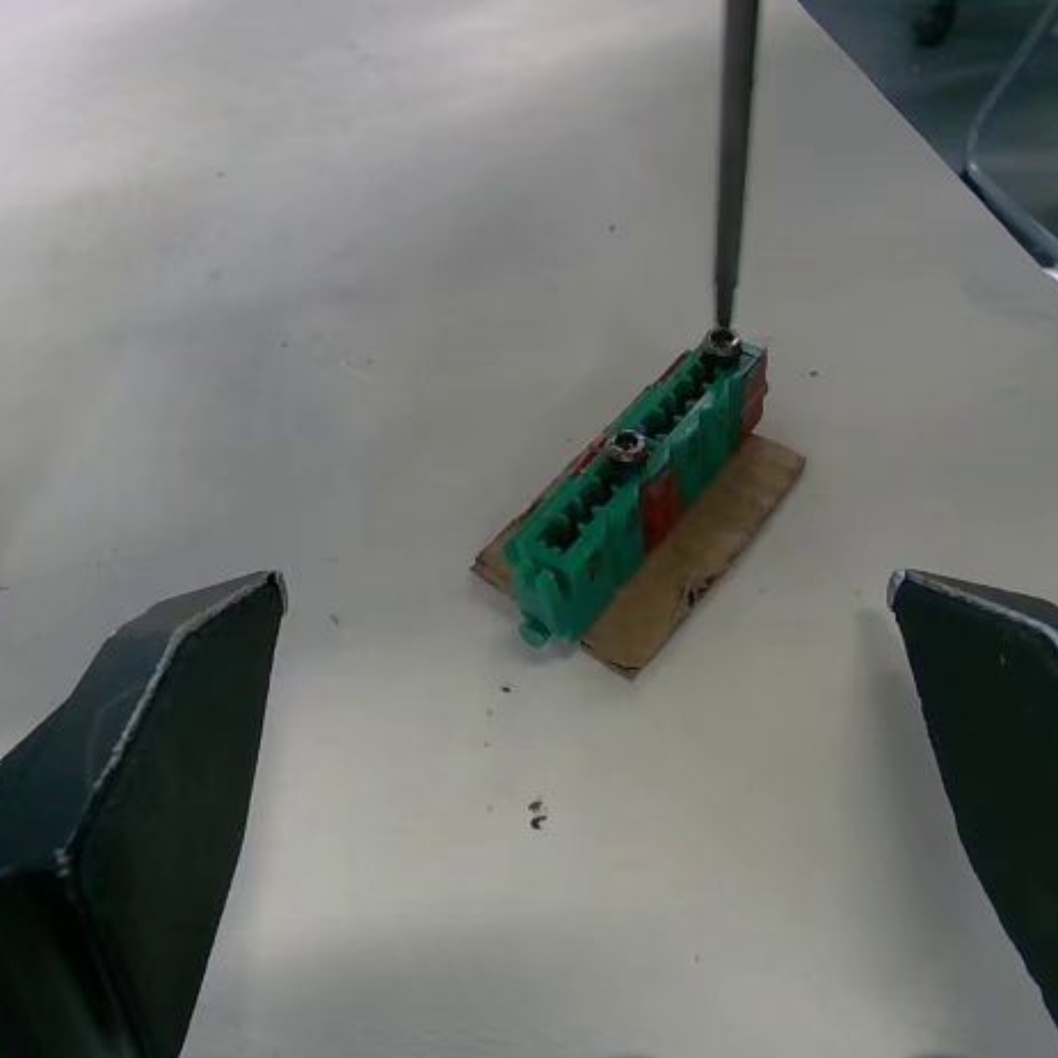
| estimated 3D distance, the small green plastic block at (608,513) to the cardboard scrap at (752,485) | 2.9 cm |
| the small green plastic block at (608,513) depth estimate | 10.8 cm |
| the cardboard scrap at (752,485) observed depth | 12.6 cm |
